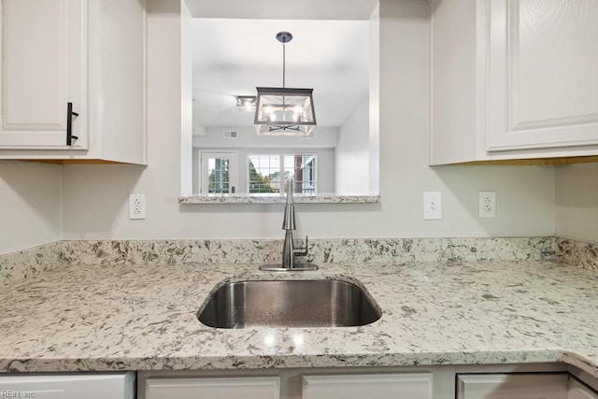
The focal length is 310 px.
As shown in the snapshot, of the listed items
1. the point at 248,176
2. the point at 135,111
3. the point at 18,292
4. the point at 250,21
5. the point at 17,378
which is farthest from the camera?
the point at 248,176

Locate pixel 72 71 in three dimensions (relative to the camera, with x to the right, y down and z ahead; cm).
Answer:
(-71, -40, 96)

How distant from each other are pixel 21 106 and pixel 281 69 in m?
3.00

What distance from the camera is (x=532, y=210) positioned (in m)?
1.43

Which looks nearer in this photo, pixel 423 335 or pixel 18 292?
pixel 423 335

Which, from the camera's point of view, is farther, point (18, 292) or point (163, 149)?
point (163, 149)

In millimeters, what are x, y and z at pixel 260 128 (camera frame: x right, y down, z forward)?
(-415, -761, 3279)

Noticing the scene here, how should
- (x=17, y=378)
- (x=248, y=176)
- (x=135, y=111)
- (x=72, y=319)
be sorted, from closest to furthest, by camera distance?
1. (x=17, y=378)
2. (x=72, y=319)
3. (x=135, y=111)
4. (x=248, y=176)

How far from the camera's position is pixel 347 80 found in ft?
12.8

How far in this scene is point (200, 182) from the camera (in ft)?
23.6

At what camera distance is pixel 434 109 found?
1.39 metres

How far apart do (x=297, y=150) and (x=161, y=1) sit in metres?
6.08

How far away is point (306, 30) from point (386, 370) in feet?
8.50

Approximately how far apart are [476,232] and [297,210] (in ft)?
2.74

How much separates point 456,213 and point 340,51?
2.23m

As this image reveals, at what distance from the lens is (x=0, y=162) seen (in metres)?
1.08

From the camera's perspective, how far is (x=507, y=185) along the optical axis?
142cm

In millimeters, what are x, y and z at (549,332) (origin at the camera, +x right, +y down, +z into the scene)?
(591, 312, 721)

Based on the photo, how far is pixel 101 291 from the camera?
1.01 m

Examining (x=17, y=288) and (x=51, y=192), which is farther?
(x=51, y=192)

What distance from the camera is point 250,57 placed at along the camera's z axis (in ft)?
10.6

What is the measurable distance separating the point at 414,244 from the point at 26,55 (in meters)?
1.59

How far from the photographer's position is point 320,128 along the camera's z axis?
702 centimetres
